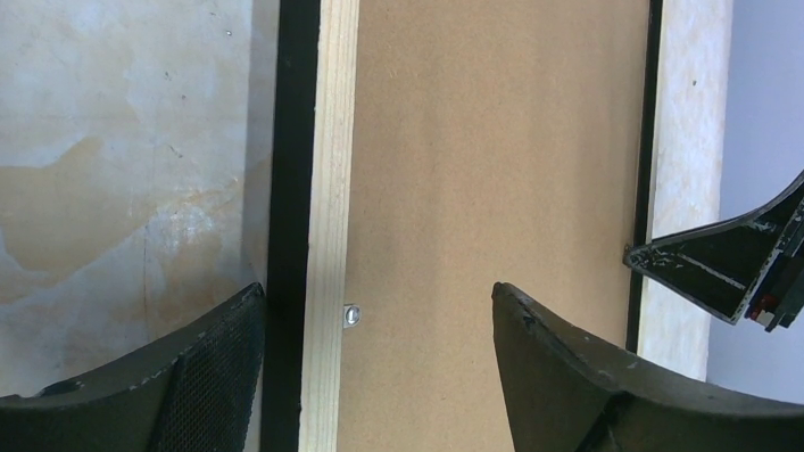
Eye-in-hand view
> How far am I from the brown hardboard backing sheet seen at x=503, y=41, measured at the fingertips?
14.9cm
